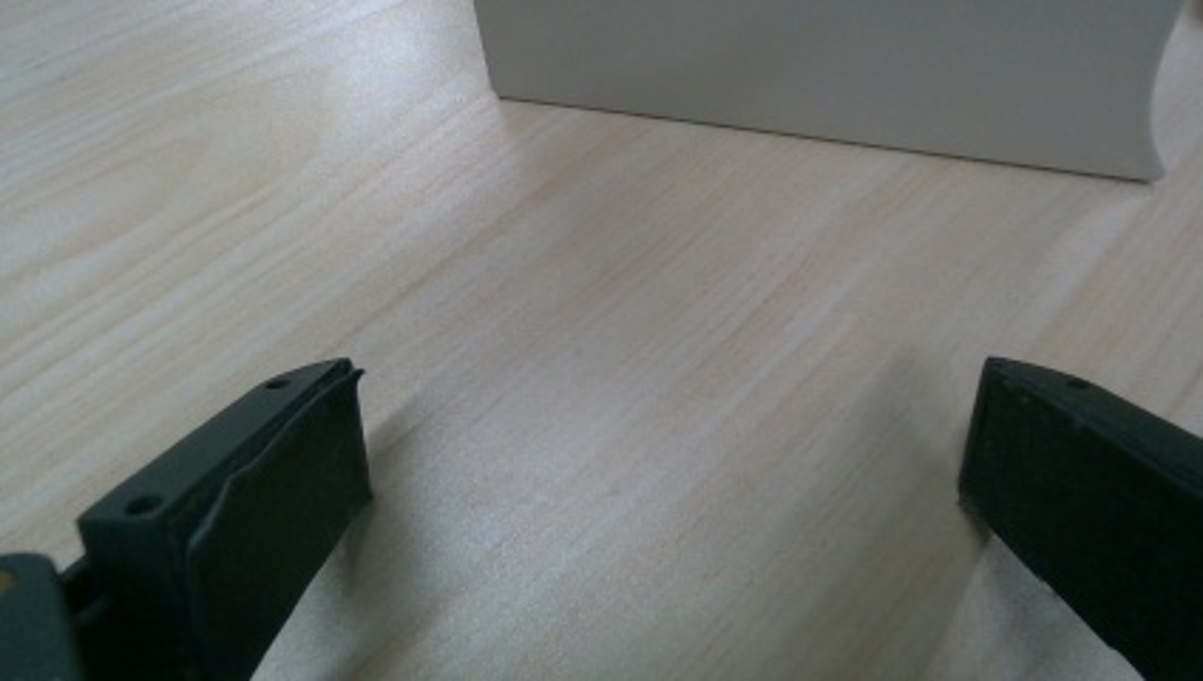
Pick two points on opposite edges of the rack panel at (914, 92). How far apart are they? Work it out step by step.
Physical size ≈ 12.6 cm
Edge pixels: (497, 92), (1153, 92)
Apparent size = 1153 − 497 = 656 px
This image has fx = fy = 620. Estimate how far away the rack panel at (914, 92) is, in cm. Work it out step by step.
Depth = focal length × physical size ÷ apparent size = 620 × 12.6 ÷ 656 = 11.9 cm
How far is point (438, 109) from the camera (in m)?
0.137
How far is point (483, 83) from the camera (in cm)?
14.0
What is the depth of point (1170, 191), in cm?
12.7
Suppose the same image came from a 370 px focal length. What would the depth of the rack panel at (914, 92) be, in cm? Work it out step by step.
Depth = focal length × physical size ÷ apparent size = 370 × 12.6 ÷ 656 = 7.1 cm
